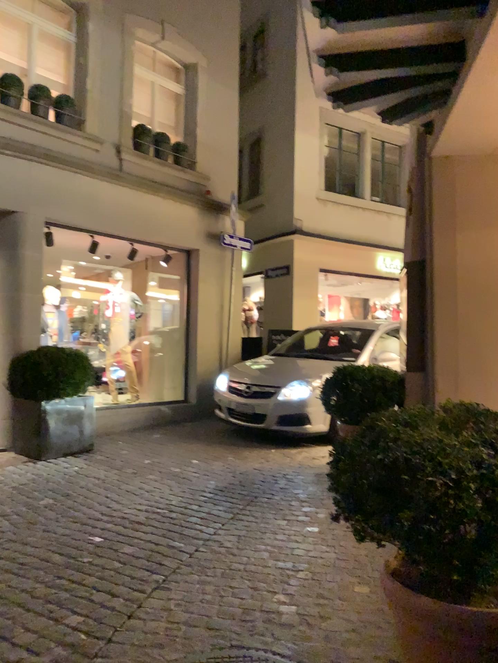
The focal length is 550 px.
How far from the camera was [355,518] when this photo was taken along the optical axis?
6.26 feet

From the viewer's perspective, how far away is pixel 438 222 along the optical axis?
4.70 meters

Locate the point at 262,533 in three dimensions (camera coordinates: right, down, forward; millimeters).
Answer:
(90, 1342, 3523)

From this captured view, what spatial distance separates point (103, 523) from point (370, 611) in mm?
1911

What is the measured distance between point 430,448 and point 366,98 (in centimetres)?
297

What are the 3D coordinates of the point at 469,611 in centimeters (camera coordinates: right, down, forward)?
(67, 87, 166)

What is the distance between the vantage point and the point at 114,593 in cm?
271

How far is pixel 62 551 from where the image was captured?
320cm

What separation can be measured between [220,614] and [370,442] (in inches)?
45.5

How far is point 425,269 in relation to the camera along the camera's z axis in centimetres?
467

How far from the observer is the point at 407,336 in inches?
185

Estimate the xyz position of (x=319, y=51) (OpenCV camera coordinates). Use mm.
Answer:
(434, -1668, 3361)

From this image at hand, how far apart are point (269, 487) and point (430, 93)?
3.18 metres

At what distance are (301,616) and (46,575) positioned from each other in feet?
4.47

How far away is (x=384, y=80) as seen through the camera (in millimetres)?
3551

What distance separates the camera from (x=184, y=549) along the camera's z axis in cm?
327

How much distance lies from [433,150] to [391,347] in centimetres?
170

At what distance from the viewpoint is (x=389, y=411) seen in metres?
1.97
